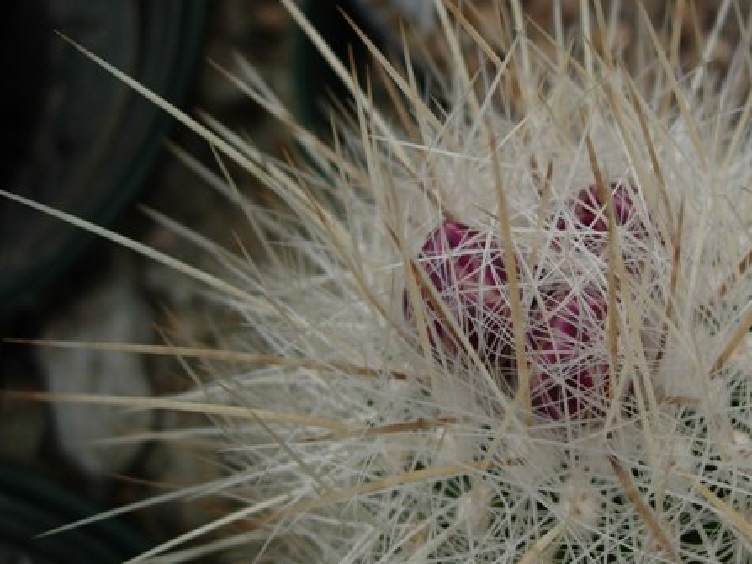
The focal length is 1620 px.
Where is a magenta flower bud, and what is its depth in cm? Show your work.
Position in the image: (466, 292)
Edges: (450, 221), (485, 361)
Size in pixels = √((485 − 450)² + (361 − 221)²) = 144 px
Actual size ≈ 1.3 cm
Depth = focal length × actual size / size in pixels = 1620 × 1.3 / 144 = 14.6 cm
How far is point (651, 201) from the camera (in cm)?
14.6
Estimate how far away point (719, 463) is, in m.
0.145
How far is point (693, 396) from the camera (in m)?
0.147
